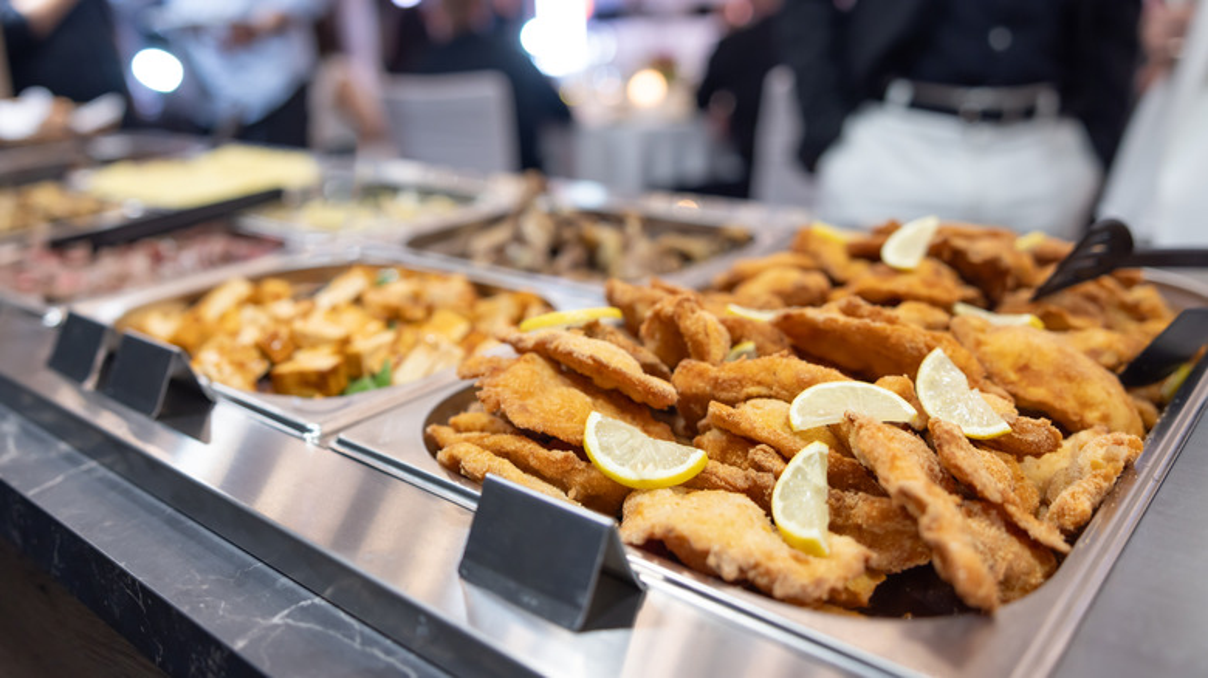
Tell me: the serving tongs located at <164, 220> or the breaded fried food located at <739, 542>, which is nearer the camera?
Answer: The breaded fried food
What's the z-distance of the white trousers located at <959, 172> from the camera in centimeters? No need to be exact.
Answer: ~139 centimeters
